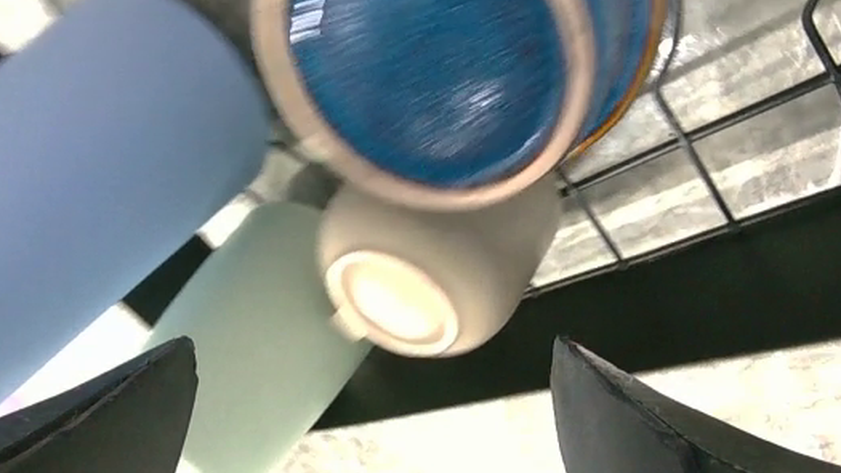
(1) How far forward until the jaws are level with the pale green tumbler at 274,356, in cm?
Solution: 3.5 centimeters
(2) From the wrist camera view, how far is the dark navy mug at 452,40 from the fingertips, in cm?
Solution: 8.2 centimeters
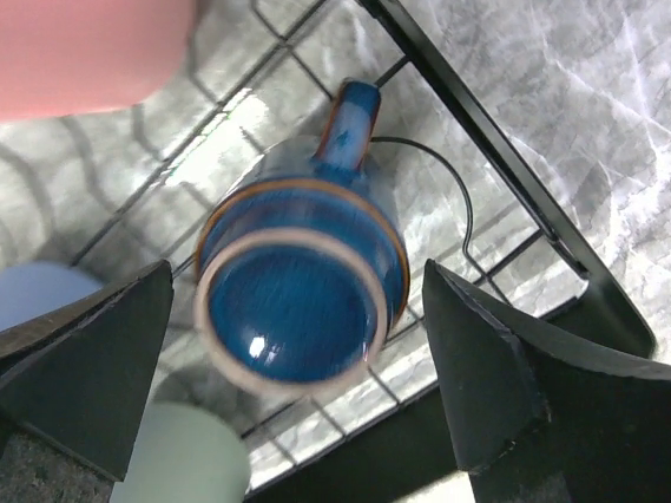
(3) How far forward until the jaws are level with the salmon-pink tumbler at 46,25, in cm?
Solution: 2.0 centimeters
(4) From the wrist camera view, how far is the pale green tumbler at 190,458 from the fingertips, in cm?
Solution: 13.1 centimeters
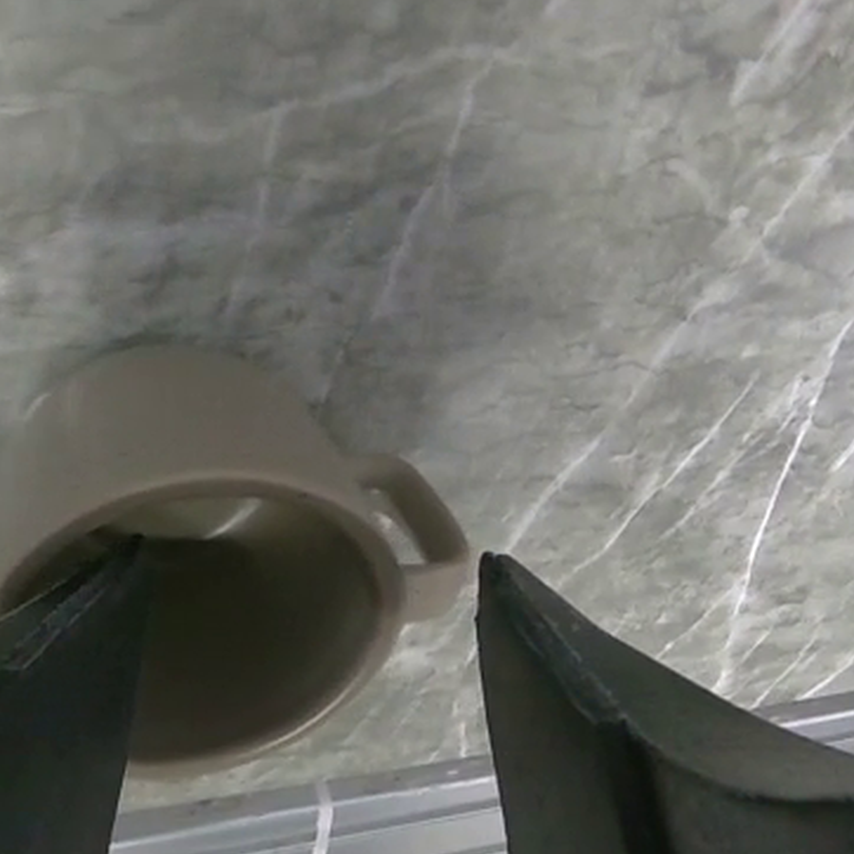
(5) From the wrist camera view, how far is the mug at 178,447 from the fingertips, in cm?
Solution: 3.1 centimeters
